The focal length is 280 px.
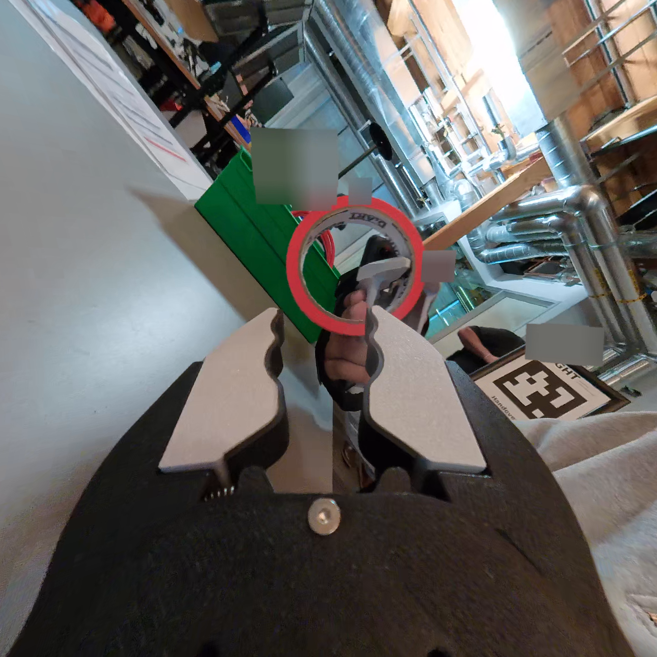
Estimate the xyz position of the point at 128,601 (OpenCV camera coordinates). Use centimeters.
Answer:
(-3.0, 4.0, 4.1)

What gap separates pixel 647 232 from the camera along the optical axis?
2049mm

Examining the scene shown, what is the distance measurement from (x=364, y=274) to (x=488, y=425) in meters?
0.163

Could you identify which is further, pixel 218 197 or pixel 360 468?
pixel 218 197

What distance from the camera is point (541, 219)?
8.049 feet

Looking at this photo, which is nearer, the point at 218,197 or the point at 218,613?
the point at 218,613

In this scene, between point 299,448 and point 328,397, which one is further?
point 328,397

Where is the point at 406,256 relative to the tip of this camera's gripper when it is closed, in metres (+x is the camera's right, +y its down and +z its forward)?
(0.057, -0.042, 0.055)

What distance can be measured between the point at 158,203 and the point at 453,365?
1.083ft

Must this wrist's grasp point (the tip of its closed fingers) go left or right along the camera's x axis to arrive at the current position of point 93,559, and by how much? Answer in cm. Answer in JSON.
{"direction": "left", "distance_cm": 4.0}

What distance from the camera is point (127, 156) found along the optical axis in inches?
11.65

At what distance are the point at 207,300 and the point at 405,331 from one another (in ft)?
0.690

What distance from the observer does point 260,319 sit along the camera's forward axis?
0.115m

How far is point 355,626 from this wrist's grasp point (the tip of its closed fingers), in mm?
117

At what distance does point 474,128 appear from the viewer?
3.395 m

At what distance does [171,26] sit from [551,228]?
3.464 m

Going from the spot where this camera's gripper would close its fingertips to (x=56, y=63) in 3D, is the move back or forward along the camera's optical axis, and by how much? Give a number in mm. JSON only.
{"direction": "forward", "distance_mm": 142}

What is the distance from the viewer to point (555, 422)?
356mm

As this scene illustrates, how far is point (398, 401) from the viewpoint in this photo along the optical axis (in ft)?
0.253

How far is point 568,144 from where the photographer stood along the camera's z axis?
2083mm

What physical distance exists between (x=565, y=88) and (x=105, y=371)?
3080 millimetres

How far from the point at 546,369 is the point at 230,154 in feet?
12.780

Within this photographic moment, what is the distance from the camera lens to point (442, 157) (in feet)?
13.167

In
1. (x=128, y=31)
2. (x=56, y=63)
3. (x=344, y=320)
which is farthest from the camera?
(x=128, y=31)

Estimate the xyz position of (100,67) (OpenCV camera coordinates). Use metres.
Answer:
(-0.324, -0.371, 0.391)

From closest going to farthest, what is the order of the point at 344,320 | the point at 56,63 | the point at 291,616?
1. the point at 291,616
2. the point at 344,320
3. the point at 56,63

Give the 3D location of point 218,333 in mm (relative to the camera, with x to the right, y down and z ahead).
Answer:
(-95, 4, 238)
